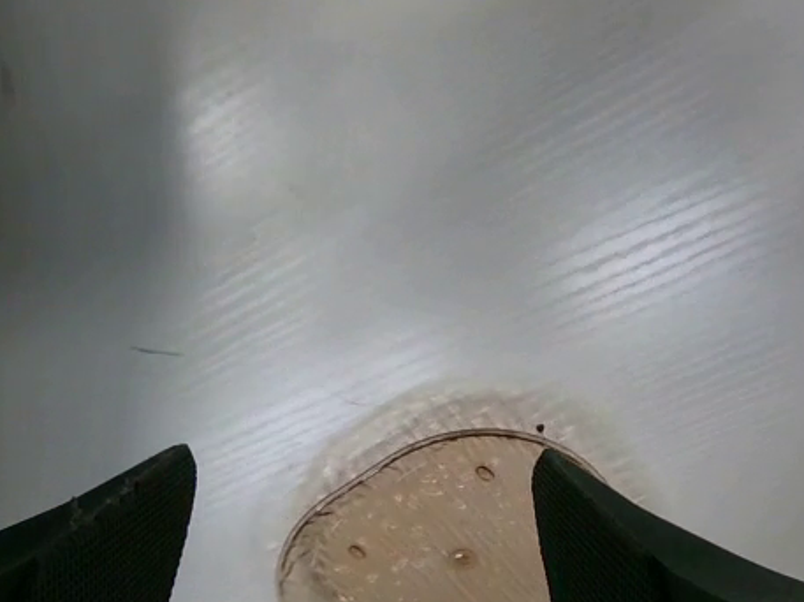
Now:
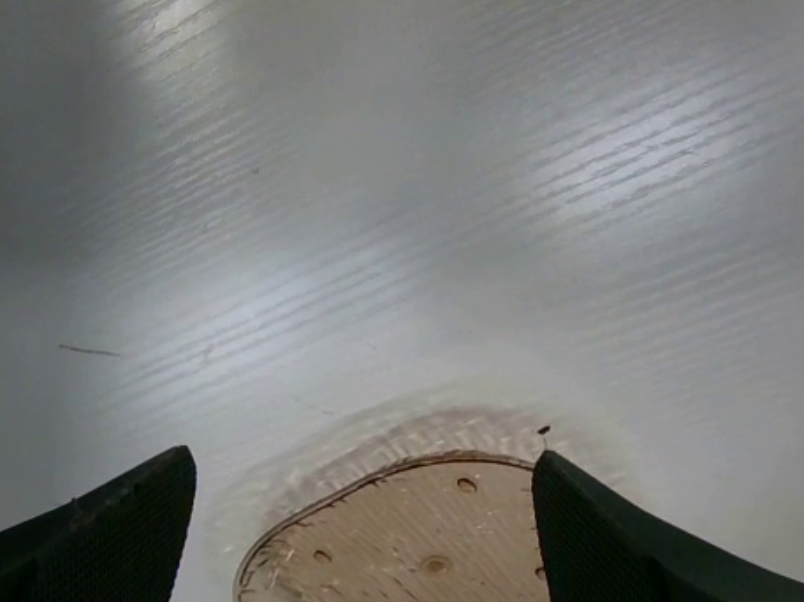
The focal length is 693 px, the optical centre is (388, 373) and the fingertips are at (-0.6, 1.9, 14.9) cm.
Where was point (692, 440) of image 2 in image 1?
[689, 424]
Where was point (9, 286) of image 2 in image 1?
[93, 295]
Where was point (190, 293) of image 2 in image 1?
[239, 297]
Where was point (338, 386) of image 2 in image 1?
[365, 379]
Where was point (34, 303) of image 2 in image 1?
[112, 310]
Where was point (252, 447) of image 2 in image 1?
[290, 442]
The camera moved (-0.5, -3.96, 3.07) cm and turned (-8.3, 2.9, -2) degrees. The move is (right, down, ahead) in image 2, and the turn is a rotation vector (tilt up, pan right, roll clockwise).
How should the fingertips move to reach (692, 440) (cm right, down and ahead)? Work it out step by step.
Same point in image 1: (689, 424)
Lens distortion: small
Corrected for the turn = (689, 424) rotated by (8.3, -2.9, 2) degrees = (648, 333)
Parallax in y = 333 - 440 = -107 px
Pixels from centre = 333 - 373 = -40 px
Depth = (focal length · move down - pixels from centre · move ahead) / parallax = (693 · (-3.96) - (-40) · 3.07) / (-107) = (-2744.28 - (-122.8)) / (-107) = -2621.48 / (-107) = 24.5 cm
Right of the camera = (x - centre x) · depth / focal length = (692 - 388) · 24.5 / 693 = 10.7 cm
Down from the camera = (y - centre y) · depth / focal length = (440 - 373) · 24.5 / 693 = 2.4 cm
From the fingertips = (right, down, depth) - fingertips = (10.7, 2.4, 24.5) - (-0.6, 1.9, 14.9) = (11.3, 0.5, 9.6) cm
Is that point where the fingertips would close? no
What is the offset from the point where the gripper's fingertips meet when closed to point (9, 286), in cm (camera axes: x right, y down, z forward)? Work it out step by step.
Same point in image 1: (93, 295)
Lens distortion: small
Corrected for the turn = (93, 295) rotated by (8.3, -2.9, 2) degrees = (46, 176)
Parallax in y = 176 - 286 = -110 px
Pixels from centre = 176 - 373 = -197 px
Depth = (focal length · move down - pixels from centre · move ahead) / parallax = (693 · (-3.96) - (-197) · 3.07) / (-110) = (-2744.28 - (-604.79)) / (-110) = -2139.49 / (-110) = 19.4 cm
Right of the camera = (x - centre x) · depth / focal length = (9 - 388) · 19.4 / 693 = -10.6 cm
Down from the camera = (y - centre y) · depth / focal length = (286 - 373) · 19.4 / 693 = -2.4 cm
From the fingertips = (right, down, depth) - fingertips = (-10.6, -2.4, 19.4) - (-0.6, 1.9, 14.9) = (-10.0, -4.3, 4.5) cm
Is that point where the fingertips would close? no
